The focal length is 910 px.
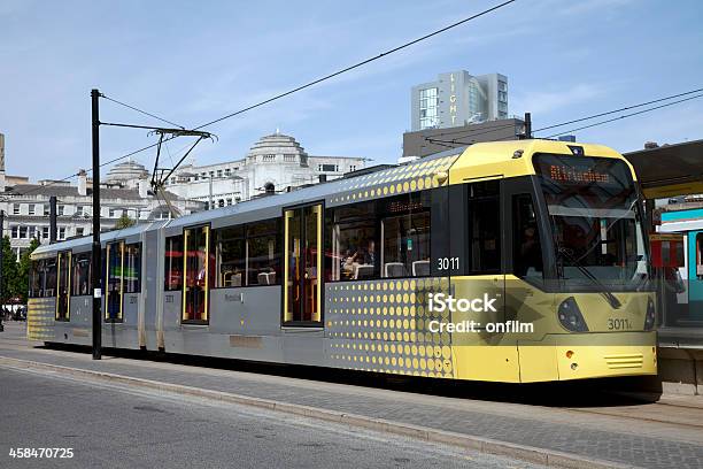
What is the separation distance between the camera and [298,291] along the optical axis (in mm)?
17203

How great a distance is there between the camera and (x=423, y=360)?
14000mm

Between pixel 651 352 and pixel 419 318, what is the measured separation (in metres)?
3.43

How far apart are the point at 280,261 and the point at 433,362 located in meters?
4.84

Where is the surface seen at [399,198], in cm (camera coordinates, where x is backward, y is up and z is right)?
(-1475, 59, 77)

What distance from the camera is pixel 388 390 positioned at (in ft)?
50.6

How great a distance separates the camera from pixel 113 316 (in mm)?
25859

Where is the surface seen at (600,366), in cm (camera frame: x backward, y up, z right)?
(-1238, -179, 339)

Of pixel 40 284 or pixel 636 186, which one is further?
pixel 40 284

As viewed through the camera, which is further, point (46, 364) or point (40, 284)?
point (40, 284)

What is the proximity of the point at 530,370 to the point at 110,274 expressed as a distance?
16.8m

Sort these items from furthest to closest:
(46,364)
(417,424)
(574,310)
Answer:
1. (46,364)
2. (574,310)
3. (417,424)

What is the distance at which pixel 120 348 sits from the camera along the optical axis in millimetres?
27344

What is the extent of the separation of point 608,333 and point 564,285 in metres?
0.90

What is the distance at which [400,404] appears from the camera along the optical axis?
12.7m

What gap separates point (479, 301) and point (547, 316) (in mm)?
1112

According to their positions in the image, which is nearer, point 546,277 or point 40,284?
point 546,277

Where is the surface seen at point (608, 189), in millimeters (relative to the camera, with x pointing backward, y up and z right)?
(-13312, 664, 3759)

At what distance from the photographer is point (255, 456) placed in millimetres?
8875

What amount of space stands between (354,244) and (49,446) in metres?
7.31

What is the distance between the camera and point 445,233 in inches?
541

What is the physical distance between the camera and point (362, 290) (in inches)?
606

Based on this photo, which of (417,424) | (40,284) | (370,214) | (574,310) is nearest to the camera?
(417,424)
